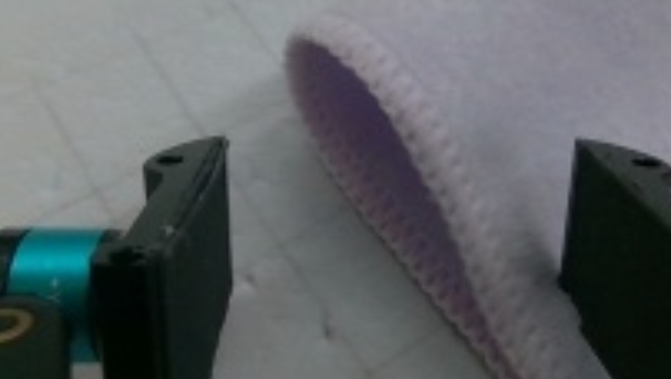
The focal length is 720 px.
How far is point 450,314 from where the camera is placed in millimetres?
107

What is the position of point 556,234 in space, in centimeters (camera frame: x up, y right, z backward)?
(-0.6, 3.0, -10.0)

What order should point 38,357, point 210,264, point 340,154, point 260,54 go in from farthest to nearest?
point 260,54 → point 340,154 → point 210,264 → point 38,357

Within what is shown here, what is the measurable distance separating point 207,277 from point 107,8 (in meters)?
0.075

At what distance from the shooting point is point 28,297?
71mm

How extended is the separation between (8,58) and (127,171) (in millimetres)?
33

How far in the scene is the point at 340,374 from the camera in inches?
4.19

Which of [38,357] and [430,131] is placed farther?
[430,131]

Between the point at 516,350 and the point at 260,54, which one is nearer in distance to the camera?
the point at 516,350

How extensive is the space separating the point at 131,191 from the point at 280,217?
0.081ft

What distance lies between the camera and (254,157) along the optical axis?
123 millimetres

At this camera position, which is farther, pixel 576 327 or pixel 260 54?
pixel 260 54

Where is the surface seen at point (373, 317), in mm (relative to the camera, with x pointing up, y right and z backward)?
(-19, 6, -111)

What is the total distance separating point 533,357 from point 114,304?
5.1 centimetres

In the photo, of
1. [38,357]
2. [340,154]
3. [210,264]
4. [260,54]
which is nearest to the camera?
[38,357]

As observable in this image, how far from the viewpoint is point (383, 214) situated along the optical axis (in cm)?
10.6

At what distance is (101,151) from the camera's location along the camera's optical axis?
0.393ft

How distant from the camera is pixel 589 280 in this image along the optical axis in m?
0.090

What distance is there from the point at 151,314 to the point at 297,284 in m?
0.046

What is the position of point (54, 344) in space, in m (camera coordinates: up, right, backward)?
(-0.014, -0.025, -0.065)

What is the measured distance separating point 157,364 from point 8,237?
0.081 ft

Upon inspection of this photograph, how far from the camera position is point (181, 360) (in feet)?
0.240

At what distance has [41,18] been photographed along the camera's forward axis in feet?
0.433
